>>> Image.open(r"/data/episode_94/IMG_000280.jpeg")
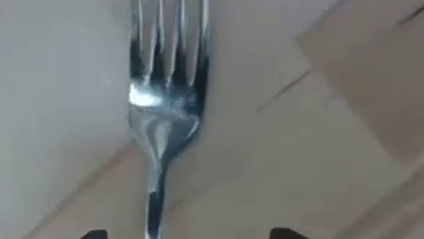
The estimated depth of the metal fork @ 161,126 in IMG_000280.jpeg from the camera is 13.0 cm.
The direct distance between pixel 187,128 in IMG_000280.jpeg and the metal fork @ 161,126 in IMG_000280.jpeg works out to 0.8 cm.
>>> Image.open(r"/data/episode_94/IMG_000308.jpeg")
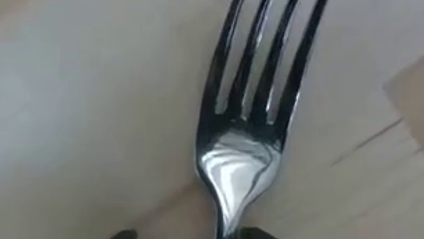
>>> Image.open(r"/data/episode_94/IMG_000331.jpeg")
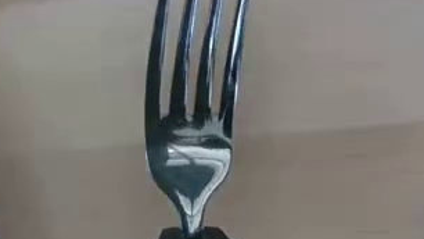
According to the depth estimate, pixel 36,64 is 11.7 cm from the camera.
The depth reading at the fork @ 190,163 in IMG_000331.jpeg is 10.6 cm.
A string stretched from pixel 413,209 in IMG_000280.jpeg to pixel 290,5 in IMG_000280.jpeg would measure 6.5 cm.
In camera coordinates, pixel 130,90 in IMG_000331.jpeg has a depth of 11.9 cm.
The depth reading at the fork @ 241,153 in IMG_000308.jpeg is 11.3 cm.
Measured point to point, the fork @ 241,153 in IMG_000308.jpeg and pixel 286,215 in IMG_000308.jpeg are 2.0 cm apart.
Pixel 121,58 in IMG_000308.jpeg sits 10.9 cm from the camera.
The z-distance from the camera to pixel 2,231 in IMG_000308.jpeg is 10.5 cm.
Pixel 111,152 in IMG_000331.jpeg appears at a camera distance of 12.1 cm.
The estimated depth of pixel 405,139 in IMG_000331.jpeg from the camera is 12.5 cm.
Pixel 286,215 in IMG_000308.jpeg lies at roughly 11.5 cm from the camera.
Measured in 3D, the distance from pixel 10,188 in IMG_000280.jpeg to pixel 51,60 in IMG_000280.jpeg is 4.2 cm.
